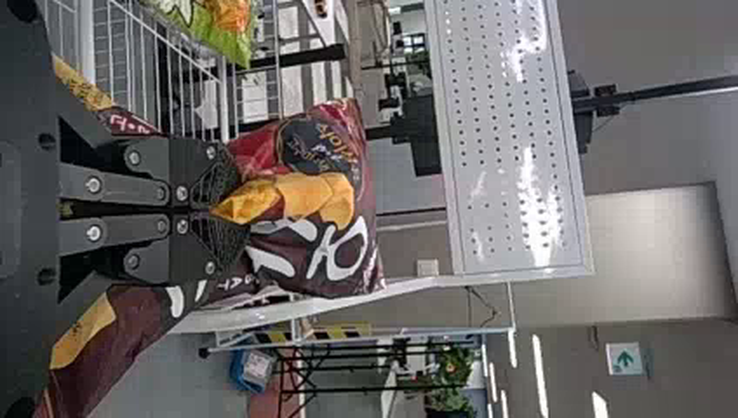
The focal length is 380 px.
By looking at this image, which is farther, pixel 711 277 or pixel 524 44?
pixel 711 277

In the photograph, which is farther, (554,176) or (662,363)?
(662,363)

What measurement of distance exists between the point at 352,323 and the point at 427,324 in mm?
435

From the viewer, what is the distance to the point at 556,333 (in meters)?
2.975

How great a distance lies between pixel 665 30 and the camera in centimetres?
231.0

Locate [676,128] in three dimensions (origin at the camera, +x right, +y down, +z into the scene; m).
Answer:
(1.781, -0.469, 2.210)

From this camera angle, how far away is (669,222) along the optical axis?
1.998 m

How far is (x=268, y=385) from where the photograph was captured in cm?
250.8

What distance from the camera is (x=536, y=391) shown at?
2974 millimetres

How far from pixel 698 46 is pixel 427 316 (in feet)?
7.034

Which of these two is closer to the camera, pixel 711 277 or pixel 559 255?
pixel 559 255

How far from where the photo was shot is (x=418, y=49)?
7775 millimetres

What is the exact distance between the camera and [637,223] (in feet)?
6.634

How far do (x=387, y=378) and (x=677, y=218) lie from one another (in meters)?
2.592

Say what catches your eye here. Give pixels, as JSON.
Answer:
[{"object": "dark maroon foil bag", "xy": [366, 175]}]

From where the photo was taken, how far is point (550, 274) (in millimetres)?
512

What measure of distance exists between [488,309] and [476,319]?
0.290 feet

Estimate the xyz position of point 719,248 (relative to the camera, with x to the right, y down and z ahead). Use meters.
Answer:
(1.791, 0.212, 1.945)
